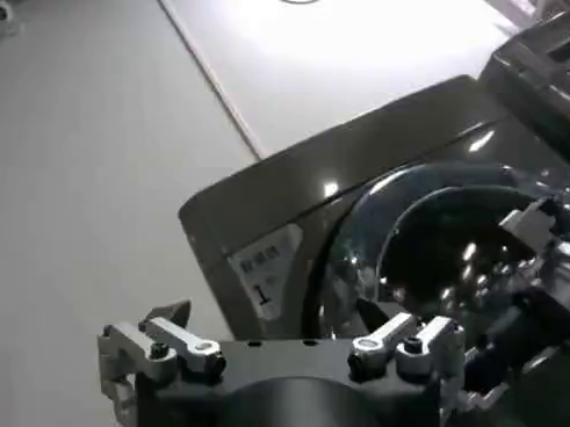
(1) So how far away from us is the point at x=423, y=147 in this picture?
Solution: Approx. 2.3 feet
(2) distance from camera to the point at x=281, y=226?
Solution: Approx. 2.1 feet
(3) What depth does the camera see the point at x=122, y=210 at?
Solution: Approx. 4.7 feet
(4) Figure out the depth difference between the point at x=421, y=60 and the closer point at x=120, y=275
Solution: Approx. 1.5 feet
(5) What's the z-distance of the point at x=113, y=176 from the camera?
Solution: Approx. 5.0 feet
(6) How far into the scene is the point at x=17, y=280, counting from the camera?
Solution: Approx. 4.3 feet
